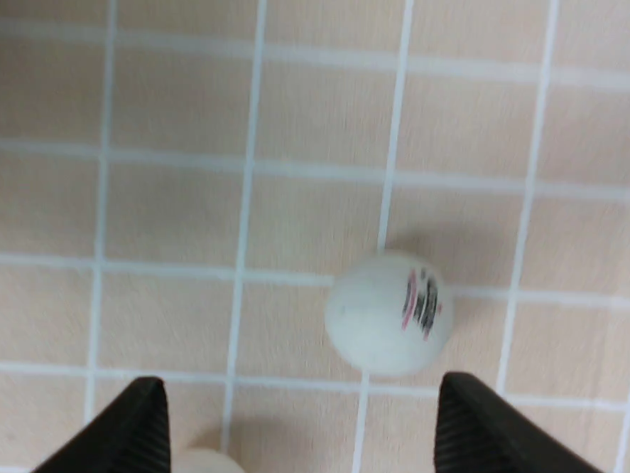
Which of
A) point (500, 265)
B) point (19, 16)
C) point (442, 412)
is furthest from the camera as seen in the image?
point (500, 265)

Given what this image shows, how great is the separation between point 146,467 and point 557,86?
182 millimetres

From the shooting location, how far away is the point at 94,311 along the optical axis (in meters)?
0.214

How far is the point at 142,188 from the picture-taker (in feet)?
0.691

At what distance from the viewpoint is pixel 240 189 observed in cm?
21.3

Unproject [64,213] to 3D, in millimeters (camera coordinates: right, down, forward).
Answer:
(-83, -8, 209)

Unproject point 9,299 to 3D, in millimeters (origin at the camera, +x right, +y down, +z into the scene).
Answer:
(-102, 21, 211)

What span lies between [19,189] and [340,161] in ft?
0.346

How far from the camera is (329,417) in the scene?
226mm

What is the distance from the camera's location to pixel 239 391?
0.222 meters

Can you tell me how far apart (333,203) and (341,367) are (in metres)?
0.057

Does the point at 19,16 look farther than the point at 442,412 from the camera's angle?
Yes

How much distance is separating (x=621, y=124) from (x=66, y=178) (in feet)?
0.605

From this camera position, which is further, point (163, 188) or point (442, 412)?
point (163, 188)

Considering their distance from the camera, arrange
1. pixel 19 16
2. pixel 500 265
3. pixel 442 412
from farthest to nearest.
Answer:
1. pixel 500 265
2. pixel 19 16
3. pixel 442 412

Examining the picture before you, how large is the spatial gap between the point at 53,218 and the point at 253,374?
8.5 cm

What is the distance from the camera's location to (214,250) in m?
0.215

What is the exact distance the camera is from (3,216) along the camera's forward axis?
0.208 m

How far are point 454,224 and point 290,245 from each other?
0.184ft

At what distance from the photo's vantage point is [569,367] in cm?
23.1

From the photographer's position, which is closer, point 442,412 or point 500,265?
point 442,412

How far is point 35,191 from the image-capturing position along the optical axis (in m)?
0.208

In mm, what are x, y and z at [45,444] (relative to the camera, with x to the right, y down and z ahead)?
(-94, 72, 218)
